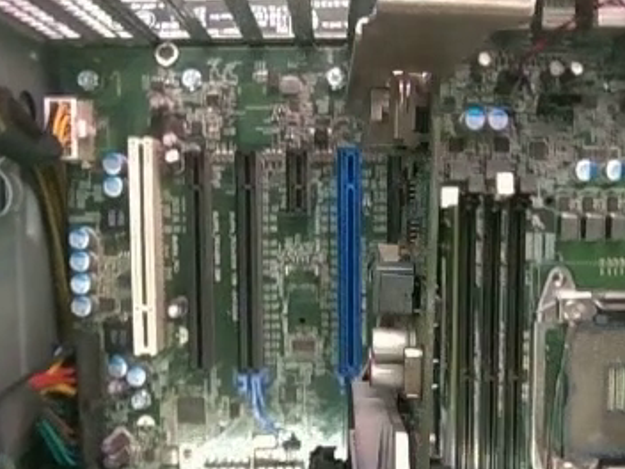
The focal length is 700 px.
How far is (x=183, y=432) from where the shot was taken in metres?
0.293

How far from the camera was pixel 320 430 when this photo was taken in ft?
0.954

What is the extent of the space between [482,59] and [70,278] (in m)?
0.188

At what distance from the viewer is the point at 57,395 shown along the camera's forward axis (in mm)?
264

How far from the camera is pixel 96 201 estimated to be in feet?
0.952

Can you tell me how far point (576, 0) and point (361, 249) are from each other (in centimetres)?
12.8

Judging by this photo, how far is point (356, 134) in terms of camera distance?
0.287 meters

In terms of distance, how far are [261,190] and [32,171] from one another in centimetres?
8.7

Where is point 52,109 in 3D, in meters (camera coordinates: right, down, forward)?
(-0.096, -0.046, 0.266)

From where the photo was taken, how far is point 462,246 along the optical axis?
28.3 cm

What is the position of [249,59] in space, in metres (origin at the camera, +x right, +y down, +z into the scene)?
(-0.025, -0.071, 0.288)

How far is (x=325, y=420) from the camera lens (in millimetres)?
291

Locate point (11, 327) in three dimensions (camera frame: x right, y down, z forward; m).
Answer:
(-0.109, 0.034, 0.257)

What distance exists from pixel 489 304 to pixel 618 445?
8.4cm

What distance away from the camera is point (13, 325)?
10.19 inches

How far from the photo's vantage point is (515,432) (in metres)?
0.288

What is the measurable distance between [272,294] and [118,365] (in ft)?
0.226

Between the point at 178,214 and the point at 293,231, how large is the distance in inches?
1.88
